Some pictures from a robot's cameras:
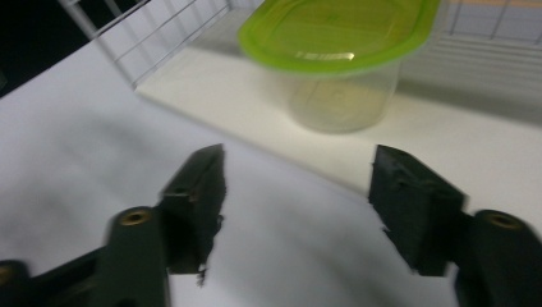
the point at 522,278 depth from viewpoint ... 52 mm
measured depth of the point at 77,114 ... 296 mm
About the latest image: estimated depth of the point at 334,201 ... 167 mm
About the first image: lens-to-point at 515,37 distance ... 194 mm
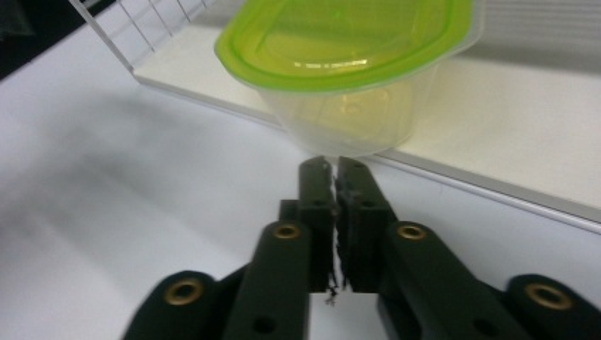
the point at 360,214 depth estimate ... 78 mm
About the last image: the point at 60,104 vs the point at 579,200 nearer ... The point at 579,200
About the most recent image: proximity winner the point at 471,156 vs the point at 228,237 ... The point at 471,156
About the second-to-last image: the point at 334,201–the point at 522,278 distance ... 115 mm
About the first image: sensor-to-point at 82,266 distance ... 62 mm
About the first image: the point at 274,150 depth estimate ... 186 mm
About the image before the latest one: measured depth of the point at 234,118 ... 213 mm
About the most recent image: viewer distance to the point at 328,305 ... 135 mm
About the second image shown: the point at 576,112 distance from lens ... 143 mm
